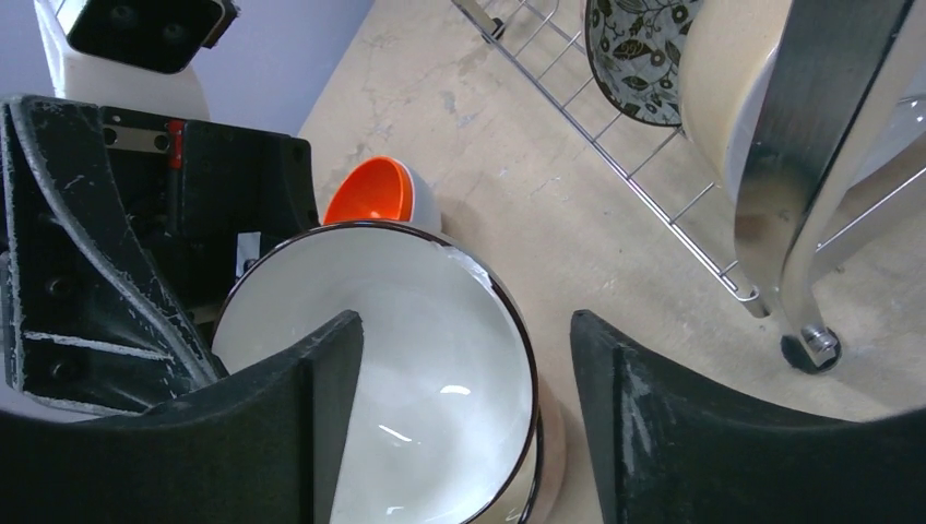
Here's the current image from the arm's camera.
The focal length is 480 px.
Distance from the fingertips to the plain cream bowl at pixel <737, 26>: 130 mm.
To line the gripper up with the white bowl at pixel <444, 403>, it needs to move 8 mm to the left.
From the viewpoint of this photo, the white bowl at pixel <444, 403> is 172 mm away.
